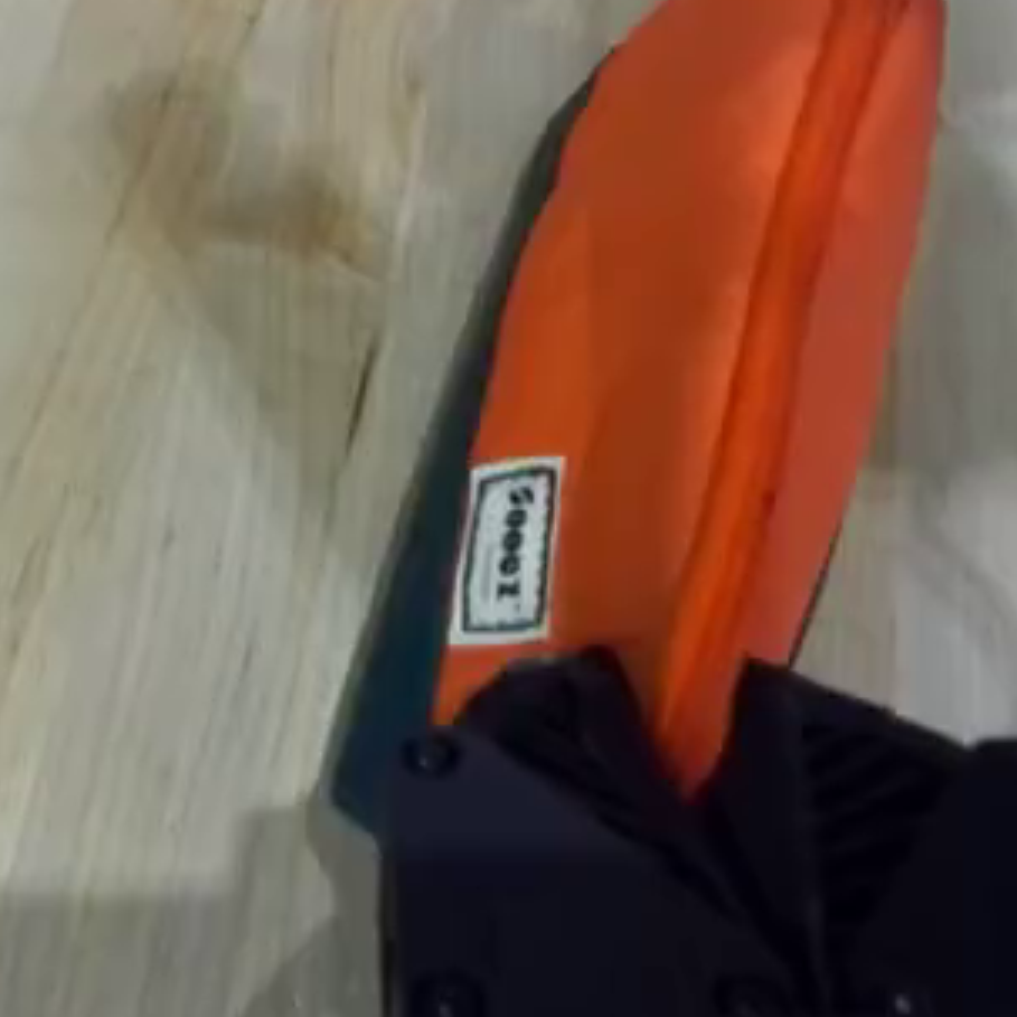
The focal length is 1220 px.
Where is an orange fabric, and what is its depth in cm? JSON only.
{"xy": [713, 276], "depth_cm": 20.2}
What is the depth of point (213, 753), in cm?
24.9
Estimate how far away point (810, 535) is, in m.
0.216
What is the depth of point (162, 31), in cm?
31.1
